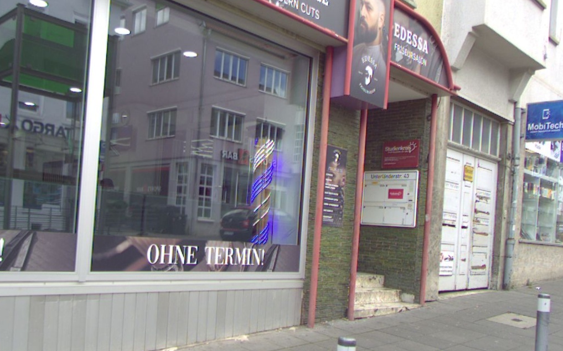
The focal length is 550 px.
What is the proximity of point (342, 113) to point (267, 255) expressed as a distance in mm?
2074

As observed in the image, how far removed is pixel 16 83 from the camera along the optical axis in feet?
29.3

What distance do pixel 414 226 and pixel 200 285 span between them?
4.24 m

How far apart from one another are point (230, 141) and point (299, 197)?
74.5 feet

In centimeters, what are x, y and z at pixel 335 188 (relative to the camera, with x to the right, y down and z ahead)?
(64, 16, 689)

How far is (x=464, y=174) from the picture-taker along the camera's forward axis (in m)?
9.81

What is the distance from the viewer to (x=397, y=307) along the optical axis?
7.73 metres

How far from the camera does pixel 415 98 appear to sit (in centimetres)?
874

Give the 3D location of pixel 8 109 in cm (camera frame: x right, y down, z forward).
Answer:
(-583, -138, 1119)

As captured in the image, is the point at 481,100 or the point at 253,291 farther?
the point at 481,100

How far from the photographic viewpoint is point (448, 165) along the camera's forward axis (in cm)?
929

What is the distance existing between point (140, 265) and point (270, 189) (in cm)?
244

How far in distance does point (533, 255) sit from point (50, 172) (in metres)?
10.4

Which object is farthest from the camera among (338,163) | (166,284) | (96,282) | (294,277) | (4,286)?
(338,163)

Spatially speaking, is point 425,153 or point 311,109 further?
point 425,153

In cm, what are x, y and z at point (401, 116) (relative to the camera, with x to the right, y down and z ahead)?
(179, -85, 887)

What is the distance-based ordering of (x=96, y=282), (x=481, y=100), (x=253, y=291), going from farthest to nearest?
(x=481, y=100) → (x=253, y=291) → (x=96, y=282)

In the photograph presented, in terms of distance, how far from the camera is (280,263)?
242 inches

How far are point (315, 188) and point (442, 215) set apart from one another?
10.3 ft

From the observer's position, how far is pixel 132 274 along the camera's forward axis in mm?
4664

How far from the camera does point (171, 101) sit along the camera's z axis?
9844mm

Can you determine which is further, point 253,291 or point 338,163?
point 338,163

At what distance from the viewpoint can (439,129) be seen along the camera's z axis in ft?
29.0
